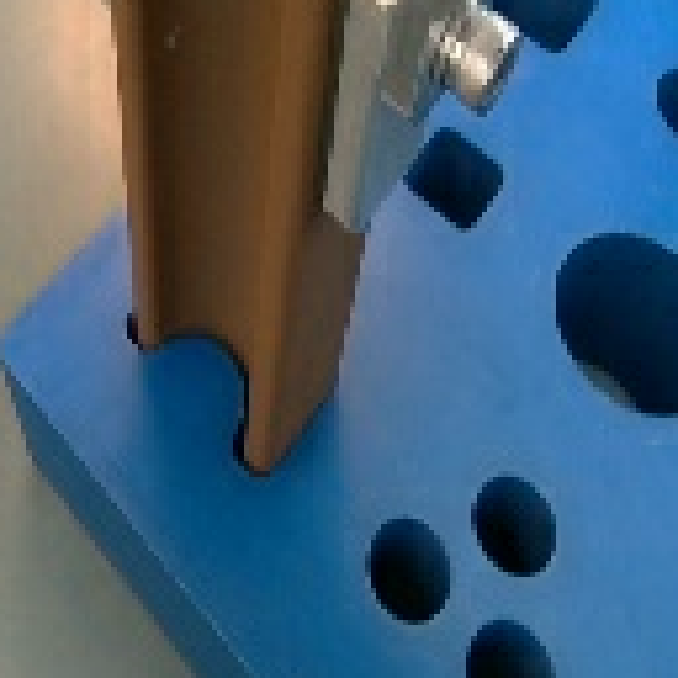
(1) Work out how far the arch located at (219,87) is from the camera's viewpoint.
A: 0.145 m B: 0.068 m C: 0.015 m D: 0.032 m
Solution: A
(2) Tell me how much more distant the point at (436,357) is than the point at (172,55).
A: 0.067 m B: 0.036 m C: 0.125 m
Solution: A
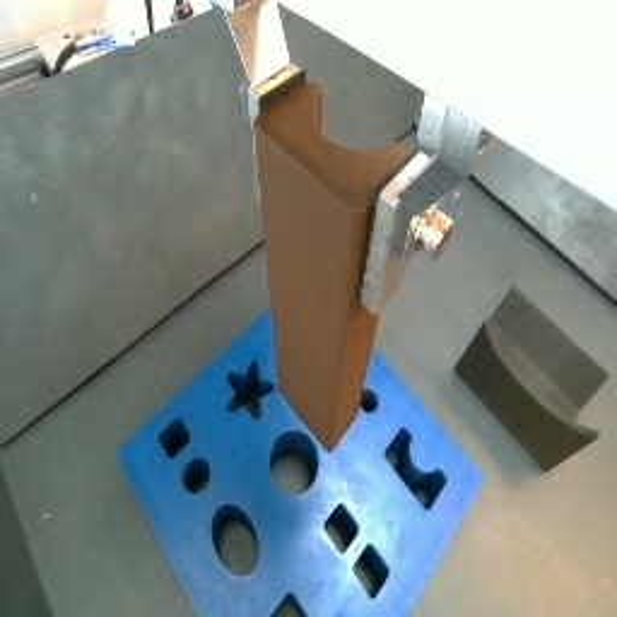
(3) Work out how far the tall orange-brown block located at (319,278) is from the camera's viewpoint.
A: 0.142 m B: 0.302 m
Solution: A
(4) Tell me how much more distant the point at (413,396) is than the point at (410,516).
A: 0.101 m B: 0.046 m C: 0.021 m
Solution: B
